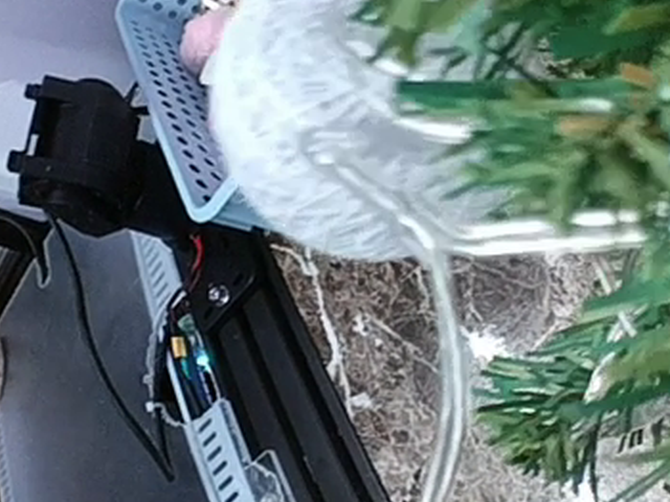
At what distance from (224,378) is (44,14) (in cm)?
37.2

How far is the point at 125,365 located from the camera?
51.3cm

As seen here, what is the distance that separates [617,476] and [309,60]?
0.771ft

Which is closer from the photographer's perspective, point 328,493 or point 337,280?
point 328,493

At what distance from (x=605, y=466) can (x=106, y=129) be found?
0.323 m

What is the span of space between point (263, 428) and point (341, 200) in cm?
33.0

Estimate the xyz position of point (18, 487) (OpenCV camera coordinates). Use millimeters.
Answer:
(-342, 257, 623)

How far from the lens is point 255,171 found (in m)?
0.082

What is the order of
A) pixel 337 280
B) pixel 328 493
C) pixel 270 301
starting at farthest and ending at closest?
pixel 270 301 → pixel 337 280 → pixel 328 493

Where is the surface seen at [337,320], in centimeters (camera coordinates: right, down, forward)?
(0.2, 3.9, 36.7)

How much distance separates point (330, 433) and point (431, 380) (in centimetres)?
7.2

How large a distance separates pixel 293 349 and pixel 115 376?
0.212 m

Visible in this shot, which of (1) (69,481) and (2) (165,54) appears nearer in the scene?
(2) (165,54)

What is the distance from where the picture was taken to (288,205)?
0.084 metres

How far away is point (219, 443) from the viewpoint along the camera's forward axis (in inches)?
16.20

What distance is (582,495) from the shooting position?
25.0cm

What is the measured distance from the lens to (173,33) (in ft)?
1.727

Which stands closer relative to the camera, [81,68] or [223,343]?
[223,343]

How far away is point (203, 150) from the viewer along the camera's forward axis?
0.395 meters

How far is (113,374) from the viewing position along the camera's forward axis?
0.523m

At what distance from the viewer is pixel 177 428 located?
447mm

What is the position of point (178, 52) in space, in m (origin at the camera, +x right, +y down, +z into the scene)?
(-0.129, -0.160, 0.511)

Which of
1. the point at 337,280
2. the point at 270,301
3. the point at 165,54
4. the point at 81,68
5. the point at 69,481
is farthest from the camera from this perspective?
the point at 81,68
